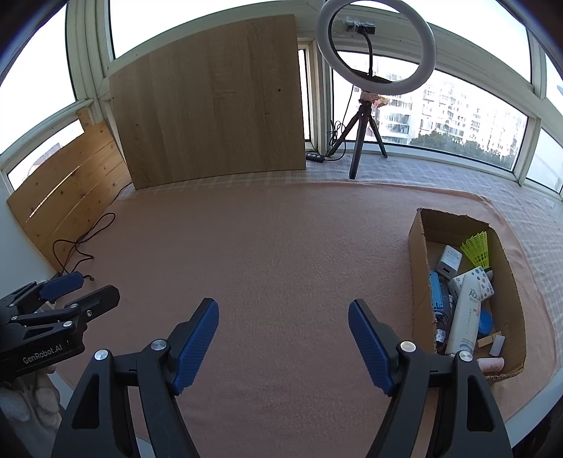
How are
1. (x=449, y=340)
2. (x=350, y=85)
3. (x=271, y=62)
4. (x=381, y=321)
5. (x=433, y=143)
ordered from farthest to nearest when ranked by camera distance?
(x=433, y=143), (x=350, y=85), (x=271, y=62), (x=381, y=321), (x=449, y=340)

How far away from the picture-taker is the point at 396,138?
56.4 cm

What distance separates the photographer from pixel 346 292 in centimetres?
28.6

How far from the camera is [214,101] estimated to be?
16.69 inches

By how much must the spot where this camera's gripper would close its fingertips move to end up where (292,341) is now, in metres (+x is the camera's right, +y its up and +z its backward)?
(0.012, -0.082, -0.118)

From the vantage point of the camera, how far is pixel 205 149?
506 mm

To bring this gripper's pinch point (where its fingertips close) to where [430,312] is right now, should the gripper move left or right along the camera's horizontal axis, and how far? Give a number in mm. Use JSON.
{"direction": "right", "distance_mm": 160}

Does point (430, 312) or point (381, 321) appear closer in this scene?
point (430, 312)

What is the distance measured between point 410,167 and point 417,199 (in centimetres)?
17.4

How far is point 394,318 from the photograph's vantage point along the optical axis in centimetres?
24.9

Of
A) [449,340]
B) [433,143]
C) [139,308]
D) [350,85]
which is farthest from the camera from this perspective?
[433,143]

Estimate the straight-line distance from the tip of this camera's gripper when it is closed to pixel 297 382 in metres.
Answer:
0.147

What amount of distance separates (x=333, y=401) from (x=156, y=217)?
50.7 cm

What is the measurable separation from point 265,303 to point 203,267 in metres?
0.127

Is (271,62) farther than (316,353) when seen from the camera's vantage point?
Yes

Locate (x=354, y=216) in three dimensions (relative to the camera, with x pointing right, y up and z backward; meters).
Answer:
(0.134, 0.054, -0.389)

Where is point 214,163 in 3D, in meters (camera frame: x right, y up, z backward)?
(-0.180, 0.217, -0.531)

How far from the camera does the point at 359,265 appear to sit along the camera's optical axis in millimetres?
313

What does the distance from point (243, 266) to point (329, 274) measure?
0.131 meters

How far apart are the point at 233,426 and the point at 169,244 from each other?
33.8cm

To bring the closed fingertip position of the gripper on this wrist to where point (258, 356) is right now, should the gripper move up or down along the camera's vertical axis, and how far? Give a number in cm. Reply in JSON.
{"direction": "down", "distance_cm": 9.8}

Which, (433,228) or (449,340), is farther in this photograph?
(433,228)

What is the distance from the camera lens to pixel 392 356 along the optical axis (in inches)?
2.60

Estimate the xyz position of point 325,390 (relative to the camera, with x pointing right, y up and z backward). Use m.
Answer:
(0.048, -0.163, -0.201)

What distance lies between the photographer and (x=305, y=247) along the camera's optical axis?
349mm

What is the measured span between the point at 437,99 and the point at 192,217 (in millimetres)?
789

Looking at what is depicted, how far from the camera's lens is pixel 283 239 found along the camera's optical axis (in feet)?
1.197
